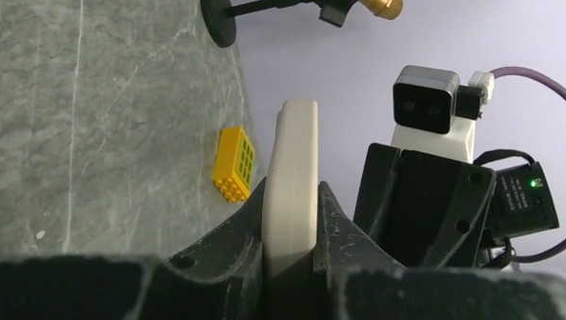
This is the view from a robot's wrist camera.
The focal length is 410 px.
Compared with the spot at pixel <97, 184>, the spot at pixel <561, 18> is farther from the lens by 302 mm.
Compared with the spot at pixel <10, 170>, the spot at pixel <400, 42> is farther from the lens by 442 mm.
Compared with the spot at pixel <57, 236>, the spot at pixel <547, 170> is farther from the lens by 421 mm.
The distance from the camera to the spot at pixel <440, 8> is 720 mm.
Going straight from the spot at pixel <400, 42> to the spot at pixel <547, 170> covers 380 mm.
A straight line from the spot at pixel <561, 18> to the spot at pixel <57, 236> would be 824 mm long.
The vector from the spot at pixel <440, 8> to the spot at pixel <10, 170> has a length of 698 mm.
